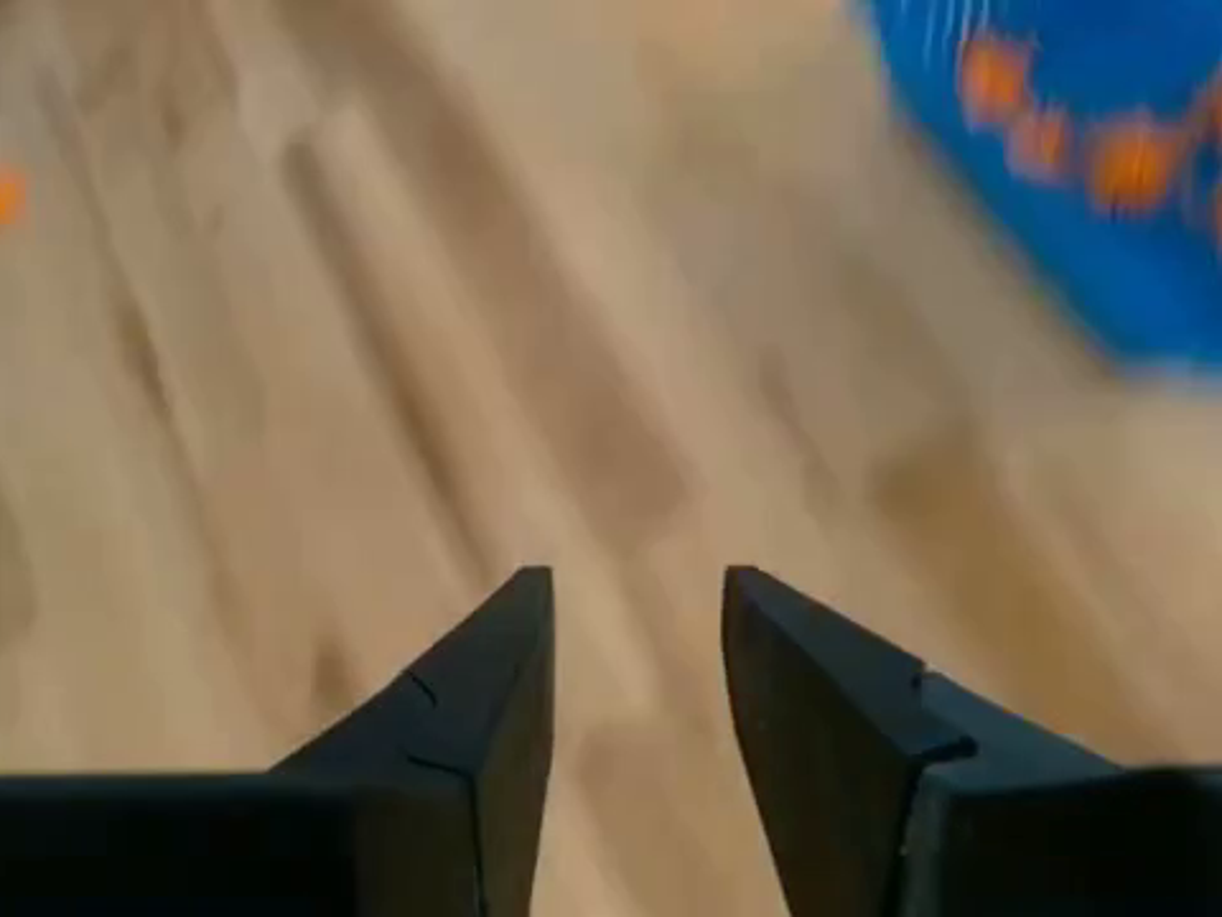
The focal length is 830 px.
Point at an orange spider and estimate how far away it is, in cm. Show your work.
Location: (994, 62)
Endpoints: (958, 80), (1027, 80)
Apparent size = 1027 - 958 = 69 px
Actual size ~ 2.2 cm
Distance = focal length * actual size / apparent size = 830 * 2.2 / 69 = 26.5 cm
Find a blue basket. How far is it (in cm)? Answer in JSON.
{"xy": [1179, 306], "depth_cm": 20.5}
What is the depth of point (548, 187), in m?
0.317
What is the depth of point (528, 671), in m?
0.077
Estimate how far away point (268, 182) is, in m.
0.360
